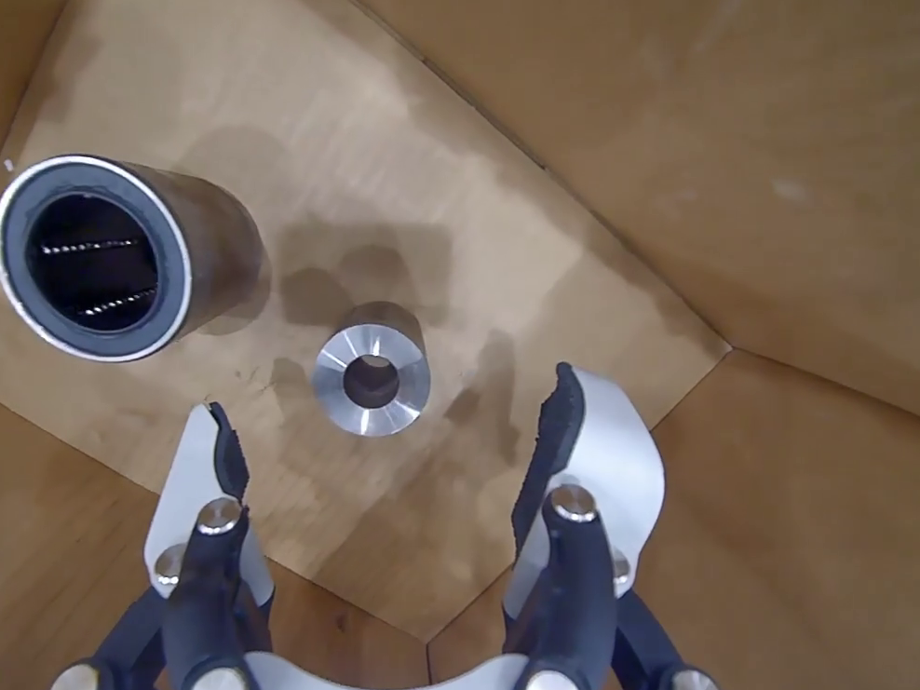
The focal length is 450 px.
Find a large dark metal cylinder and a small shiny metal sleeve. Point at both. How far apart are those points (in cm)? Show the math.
Large dark metal cylinder: at (103, 260), depth: about 13.3 cm
Small shiny metal sleeve: at (372, 370), depth: about 14.7 cm
Gap across the image: about 8.8 cm
Depth gap = 14.7 - 13.3 = 1.4 cm
Straight-line distance = sqrt(gap across the image^2 + depth gap^2) = sqrt(8.8^2 + 1.4^2) = 8.9 cm
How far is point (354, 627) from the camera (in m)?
0.23
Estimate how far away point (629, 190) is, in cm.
13.0
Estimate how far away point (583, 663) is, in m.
0.06
